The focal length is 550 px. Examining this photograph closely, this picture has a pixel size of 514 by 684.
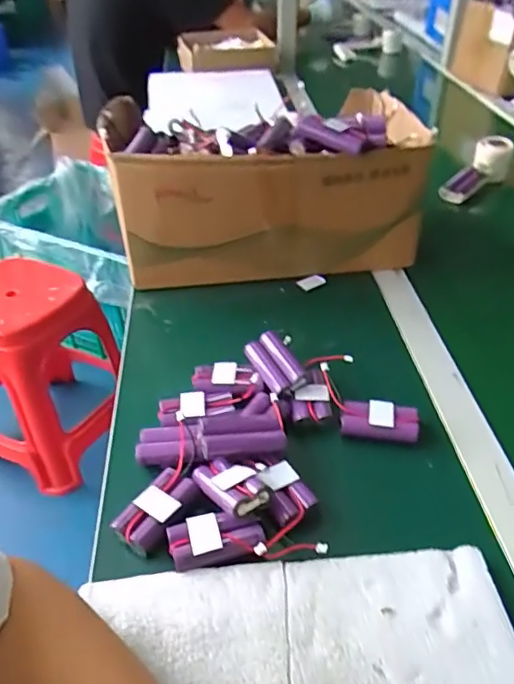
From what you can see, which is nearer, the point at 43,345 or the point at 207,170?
the point at 207,170

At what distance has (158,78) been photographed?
1.333 meters

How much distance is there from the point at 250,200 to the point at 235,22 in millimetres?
1197

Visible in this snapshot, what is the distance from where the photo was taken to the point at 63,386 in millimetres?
1638

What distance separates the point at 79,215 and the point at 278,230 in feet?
4.784

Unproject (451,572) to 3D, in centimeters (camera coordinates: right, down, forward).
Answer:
(13.4, 15.9, 35.8)

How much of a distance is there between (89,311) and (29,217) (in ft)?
2.343

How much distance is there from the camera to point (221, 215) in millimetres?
603

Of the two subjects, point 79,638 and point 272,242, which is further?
point 272,242

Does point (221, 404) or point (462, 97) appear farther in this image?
point (462, 97)

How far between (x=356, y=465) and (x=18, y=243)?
134.1 cm

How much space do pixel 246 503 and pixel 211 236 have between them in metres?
0.335

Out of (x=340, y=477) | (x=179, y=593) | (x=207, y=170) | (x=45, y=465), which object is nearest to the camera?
(x=179, y=593)

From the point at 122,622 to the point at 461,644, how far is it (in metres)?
0.216

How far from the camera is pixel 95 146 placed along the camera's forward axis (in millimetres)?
1959

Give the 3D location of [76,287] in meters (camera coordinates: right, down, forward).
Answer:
(-0.401, -0.116, 1.251)

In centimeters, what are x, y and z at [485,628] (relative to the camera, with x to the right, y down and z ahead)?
(14.6, 18.3, 32.8)

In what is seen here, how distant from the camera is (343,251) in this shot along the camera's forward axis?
2.186 feet

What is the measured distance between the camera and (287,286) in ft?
2.191

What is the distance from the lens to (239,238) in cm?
62.7

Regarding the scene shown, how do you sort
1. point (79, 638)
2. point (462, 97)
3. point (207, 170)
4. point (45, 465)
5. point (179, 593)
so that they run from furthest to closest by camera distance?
point (462, 97) > point (45, 465) > point (207, 170) > point (179, 593) > point (79, 638)

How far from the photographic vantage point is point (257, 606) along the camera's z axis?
0.341 meters

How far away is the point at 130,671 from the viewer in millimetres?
278
